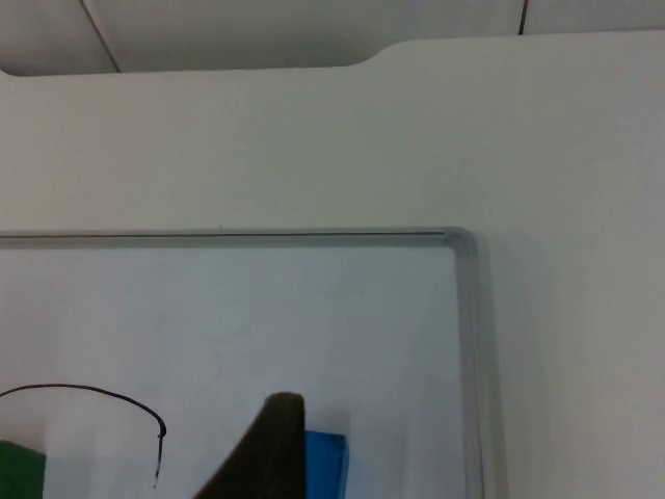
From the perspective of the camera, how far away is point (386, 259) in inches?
19.00

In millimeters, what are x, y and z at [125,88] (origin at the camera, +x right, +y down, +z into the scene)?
(-197, -171, 610)

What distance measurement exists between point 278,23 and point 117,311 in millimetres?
308

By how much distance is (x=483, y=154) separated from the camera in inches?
20.72

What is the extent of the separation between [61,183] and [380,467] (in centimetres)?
36.7

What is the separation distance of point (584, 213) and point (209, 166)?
31.0 cm

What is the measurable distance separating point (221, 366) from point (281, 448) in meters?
0.368

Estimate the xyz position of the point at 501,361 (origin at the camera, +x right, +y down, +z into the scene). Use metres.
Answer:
(0.117, 0.065, 0.437)

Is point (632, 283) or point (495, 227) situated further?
point (495, 227)

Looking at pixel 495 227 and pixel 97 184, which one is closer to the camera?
pixel 495 227

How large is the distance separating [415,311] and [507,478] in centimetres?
12.7

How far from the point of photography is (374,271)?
1.570 ft

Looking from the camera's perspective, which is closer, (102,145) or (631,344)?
(631,344)

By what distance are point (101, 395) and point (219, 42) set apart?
357 mm

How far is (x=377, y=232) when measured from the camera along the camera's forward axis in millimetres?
494

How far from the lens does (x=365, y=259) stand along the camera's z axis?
48.4 centimetres

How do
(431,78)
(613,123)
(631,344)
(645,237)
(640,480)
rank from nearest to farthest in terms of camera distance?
(640,480) < (631,344) < (645,237) < (613,123) < (431,78)

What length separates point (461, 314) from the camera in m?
0.456

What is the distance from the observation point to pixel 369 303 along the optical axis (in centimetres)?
46.6

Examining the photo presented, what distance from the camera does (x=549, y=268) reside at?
468 millimetres

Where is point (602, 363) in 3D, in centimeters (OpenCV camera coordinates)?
(18.2, 6.4, 43.0)

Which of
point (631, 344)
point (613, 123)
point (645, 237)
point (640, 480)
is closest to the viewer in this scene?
point (640, 480)

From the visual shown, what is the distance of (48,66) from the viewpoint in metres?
0.662
